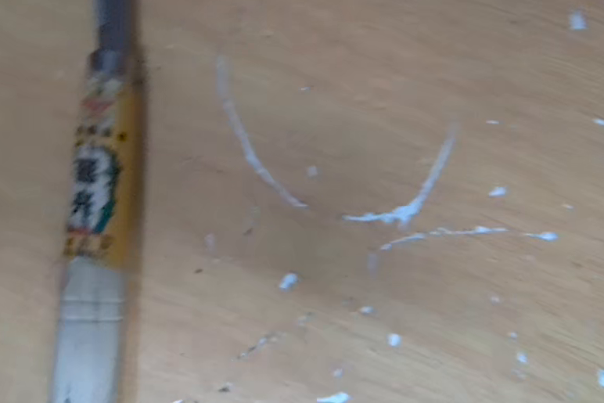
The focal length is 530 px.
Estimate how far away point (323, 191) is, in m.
0.208
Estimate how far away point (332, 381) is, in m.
0.205
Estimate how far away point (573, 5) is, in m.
0.210
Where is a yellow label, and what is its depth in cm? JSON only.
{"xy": [98, 229], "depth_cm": 19.1}
